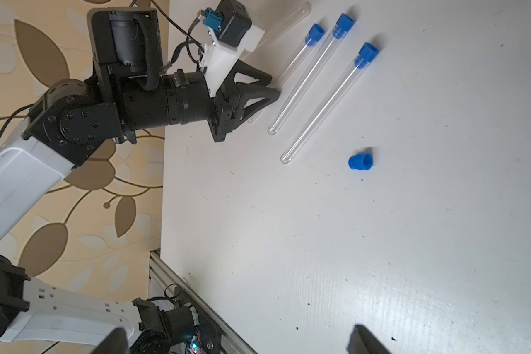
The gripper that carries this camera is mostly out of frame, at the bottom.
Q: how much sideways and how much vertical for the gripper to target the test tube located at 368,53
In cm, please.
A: 13 cm right; 7 cm up.
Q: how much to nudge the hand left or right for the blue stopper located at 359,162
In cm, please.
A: 13 cm right.
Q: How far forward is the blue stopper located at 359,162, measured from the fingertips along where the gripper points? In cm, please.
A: 20 cm.
